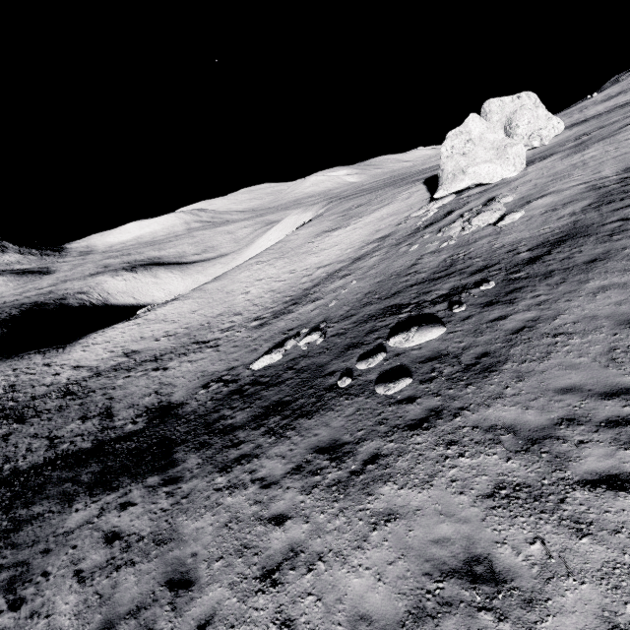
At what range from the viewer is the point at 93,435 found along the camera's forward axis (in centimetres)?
1877

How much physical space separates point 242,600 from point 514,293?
11196 mm

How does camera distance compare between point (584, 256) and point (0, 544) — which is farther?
point (0, 544)

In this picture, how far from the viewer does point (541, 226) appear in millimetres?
14531

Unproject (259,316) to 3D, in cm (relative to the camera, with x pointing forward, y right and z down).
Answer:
(2962, -523, 14)

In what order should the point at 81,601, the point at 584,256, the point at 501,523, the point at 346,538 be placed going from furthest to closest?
1. the point at 584,256
2. the point at 81,601
3. the point at 346,538
4. the point at 501,523

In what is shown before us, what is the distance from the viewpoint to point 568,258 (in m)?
11.1

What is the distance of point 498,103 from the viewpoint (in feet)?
115

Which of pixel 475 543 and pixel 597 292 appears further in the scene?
pixel 597 292

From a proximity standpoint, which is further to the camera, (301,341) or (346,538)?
(301,341)

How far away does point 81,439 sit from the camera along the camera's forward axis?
1878cm

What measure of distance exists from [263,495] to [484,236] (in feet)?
53.8

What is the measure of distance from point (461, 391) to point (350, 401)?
3253 millimetres

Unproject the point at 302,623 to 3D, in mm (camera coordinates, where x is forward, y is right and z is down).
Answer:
(4898, -191, 4799)

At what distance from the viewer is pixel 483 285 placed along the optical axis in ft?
39.2

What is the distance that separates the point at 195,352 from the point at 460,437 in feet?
82.5

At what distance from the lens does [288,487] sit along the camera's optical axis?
24.8 ft

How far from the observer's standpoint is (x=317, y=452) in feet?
26.8

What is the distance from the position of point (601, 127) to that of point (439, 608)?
3795cm

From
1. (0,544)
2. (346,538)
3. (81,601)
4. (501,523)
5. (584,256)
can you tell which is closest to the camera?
(501,523)

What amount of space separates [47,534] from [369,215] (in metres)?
41.7

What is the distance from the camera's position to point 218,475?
948 cm

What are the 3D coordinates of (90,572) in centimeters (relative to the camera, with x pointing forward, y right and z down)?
(836, -597, 683)
